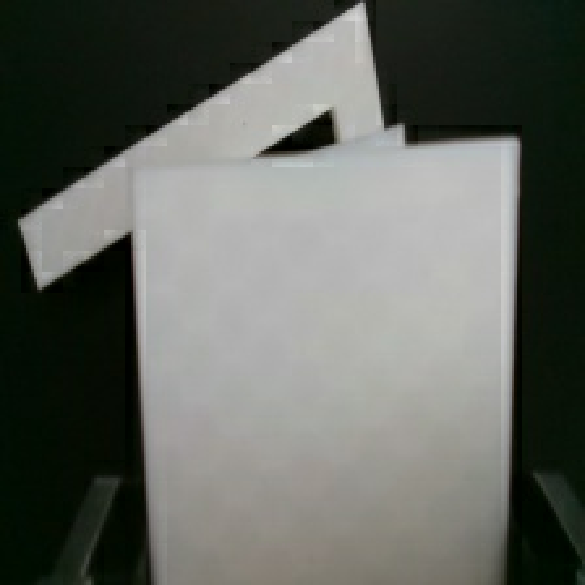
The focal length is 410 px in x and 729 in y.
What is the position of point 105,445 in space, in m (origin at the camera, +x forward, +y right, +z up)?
(0.242, -0.111, -0.052)

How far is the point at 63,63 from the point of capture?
0.213 m

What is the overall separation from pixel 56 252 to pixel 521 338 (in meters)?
0.249

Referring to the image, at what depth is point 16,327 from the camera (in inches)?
9.09

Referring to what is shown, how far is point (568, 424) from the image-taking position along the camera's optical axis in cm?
24.7

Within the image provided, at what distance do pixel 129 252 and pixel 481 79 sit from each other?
197 millimetres

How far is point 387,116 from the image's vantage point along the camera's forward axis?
8.71 inches

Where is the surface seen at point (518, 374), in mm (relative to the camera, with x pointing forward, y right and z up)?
(243, 130, -29)

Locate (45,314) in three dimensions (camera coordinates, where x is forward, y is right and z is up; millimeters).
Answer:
(230, -140, -8)

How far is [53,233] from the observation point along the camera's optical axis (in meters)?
0.195

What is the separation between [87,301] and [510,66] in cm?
24.0

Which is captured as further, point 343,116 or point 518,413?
point 518,413

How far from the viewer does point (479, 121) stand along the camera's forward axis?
22.3 centimetres

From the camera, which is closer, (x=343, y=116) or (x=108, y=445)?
(x=343, y=116)

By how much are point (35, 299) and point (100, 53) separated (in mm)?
85

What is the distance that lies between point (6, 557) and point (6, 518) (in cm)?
1.5

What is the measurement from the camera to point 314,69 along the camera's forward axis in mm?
188

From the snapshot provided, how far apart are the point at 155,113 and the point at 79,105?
3.9 centimetres

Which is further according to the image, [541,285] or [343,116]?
[541,285]

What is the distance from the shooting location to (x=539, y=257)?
0.766ft

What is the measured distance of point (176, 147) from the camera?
19.2 centimetres
